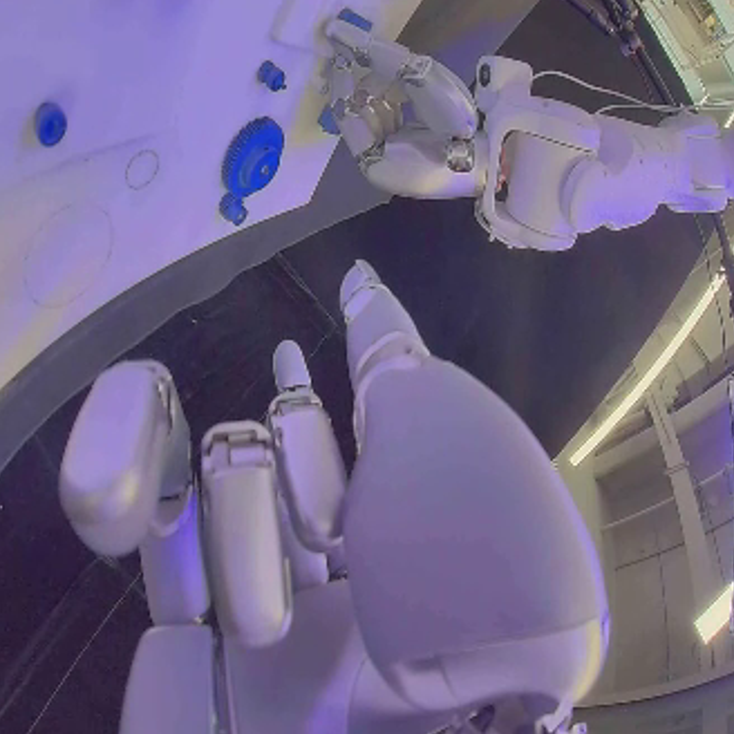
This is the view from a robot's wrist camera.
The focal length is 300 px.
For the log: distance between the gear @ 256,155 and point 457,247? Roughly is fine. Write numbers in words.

thirty-four inches

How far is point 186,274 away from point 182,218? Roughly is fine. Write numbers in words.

three inches

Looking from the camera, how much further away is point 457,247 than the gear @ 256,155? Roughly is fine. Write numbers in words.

twenty-nine inches

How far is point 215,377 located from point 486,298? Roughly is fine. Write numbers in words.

thirty-five inches

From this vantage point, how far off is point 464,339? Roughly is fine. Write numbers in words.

forty-two inches

